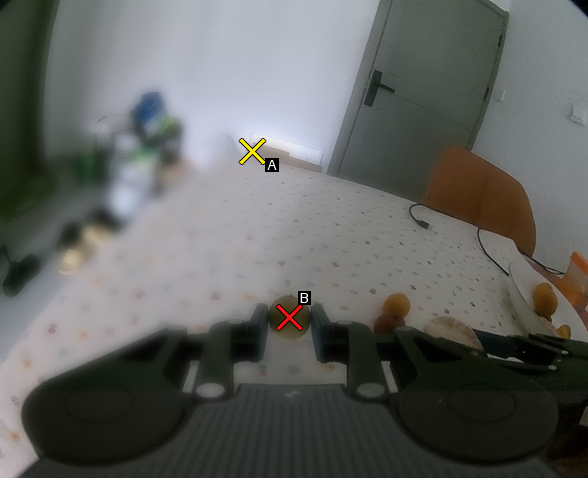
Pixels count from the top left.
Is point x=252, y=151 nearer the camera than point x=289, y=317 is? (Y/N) N
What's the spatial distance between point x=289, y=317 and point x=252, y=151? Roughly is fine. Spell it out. one hundred fifty-eight centimetres
